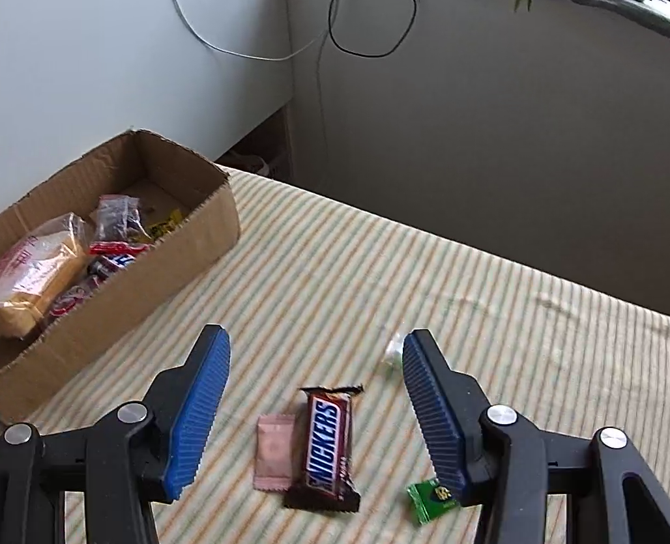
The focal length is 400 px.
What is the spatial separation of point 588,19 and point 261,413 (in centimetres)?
61.9

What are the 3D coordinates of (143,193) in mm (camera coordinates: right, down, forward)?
(-193, -77, 368)

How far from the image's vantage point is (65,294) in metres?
0.244

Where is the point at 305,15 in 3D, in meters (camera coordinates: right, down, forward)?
(-0.048, -0.450, 0.605)

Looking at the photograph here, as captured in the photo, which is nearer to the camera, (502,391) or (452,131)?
(502,391)

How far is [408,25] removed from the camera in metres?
0.543

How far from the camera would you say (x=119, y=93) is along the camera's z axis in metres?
0.403

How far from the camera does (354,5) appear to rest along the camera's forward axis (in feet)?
1.818

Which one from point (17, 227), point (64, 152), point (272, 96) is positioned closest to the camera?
point (17, 227)

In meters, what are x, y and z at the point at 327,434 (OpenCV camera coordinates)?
(-0.003, 0.090, 0.210)

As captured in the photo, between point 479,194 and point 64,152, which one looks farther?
point 479,194

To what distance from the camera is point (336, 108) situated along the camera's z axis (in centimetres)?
71.3

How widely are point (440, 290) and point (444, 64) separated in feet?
1.454

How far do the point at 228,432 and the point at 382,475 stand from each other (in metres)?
0.095

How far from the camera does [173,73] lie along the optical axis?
0.465 metres

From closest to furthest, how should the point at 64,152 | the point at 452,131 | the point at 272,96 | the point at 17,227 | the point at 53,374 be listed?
the point at 53,374 → the point at 17,227 → the point at 64,152 → the point at 452,131 → the point at 272,96

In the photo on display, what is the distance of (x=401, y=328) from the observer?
0.275 meters

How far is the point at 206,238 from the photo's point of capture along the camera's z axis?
28.5 cm

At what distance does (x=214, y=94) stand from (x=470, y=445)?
0.614 meters

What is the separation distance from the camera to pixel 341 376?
0.253 m

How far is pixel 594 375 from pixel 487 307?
100 millimetres

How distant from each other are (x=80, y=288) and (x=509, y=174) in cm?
64.9

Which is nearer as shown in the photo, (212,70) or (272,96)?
(212,70)
